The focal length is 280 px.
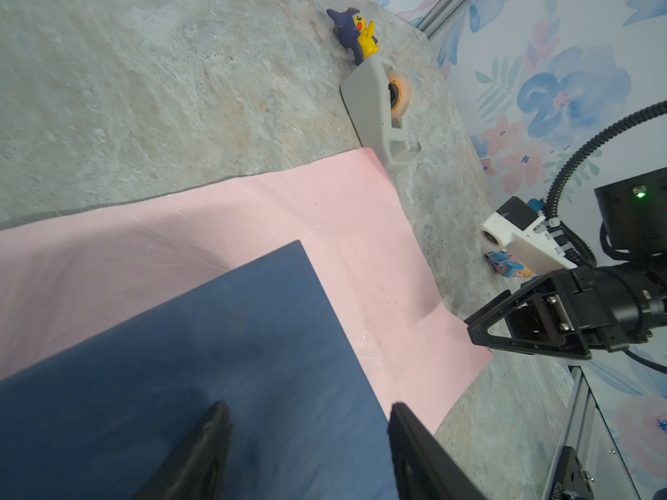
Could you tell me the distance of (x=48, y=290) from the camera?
0.412 feet

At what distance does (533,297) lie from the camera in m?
0.259

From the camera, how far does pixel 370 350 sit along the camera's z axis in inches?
9.81

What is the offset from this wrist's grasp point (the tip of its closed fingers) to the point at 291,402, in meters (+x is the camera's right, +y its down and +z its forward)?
(-0.009, 0.005, 0.018)

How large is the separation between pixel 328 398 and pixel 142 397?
7.2 centimetres

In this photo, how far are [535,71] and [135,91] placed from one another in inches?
26.37

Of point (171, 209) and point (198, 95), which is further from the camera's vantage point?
point (198, 95)

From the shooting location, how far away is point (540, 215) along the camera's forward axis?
306 millimetres

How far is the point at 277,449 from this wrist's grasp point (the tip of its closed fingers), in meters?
0.023

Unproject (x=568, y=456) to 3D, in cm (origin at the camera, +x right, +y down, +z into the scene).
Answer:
(32.9, 27.3, 41.8)

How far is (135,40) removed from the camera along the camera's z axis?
7.66 inches

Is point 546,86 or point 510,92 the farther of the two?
point 510,92

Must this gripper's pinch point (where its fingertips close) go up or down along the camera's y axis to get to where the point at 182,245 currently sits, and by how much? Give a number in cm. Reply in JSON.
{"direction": "up", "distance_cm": 5.5}

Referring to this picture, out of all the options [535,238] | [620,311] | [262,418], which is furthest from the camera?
[535,238]

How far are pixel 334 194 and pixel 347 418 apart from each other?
0.648ft

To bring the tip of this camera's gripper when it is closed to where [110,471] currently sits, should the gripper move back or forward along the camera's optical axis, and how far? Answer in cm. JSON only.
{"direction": "back", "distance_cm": 2.1}

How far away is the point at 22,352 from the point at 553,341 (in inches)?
13.75

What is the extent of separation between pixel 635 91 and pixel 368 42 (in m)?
0.446

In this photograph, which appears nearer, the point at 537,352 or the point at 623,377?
the point at 537,352

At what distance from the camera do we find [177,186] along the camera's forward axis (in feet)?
0.597

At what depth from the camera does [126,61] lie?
0.186 m

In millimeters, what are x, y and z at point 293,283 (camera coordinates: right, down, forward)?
(-19, 15, 129)

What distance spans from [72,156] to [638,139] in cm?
72.9

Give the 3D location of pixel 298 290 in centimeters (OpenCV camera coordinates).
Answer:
(-1.7, 1.8, 12.9)

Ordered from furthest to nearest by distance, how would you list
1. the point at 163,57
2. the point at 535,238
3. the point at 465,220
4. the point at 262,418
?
the point at 465,220 > the point at 535,238 > the point at 163,57 > the point at 262,418

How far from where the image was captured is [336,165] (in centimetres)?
29.7

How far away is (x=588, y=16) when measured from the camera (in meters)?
0.509
